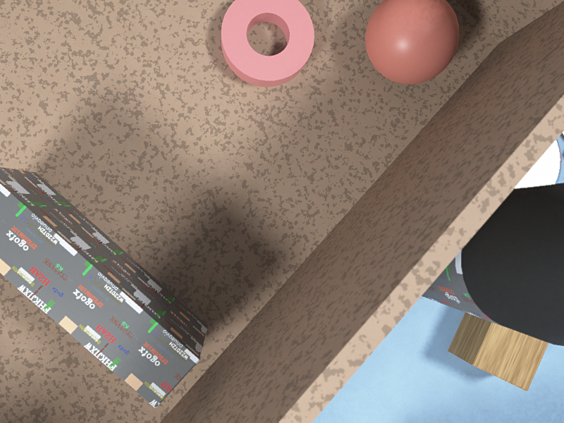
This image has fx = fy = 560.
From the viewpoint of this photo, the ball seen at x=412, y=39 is 37.9 cm away.
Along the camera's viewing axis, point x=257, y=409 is 24.4 cm out.
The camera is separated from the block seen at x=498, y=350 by 40.2 cm.
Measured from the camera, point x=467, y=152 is 28.0 cm away.
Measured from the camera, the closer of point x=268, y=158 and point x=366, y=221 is point x=366, y=221.
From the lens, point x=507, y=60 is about 37.2 cm away.
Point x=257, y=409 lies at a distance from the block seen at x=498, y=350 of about 22.9 cm.
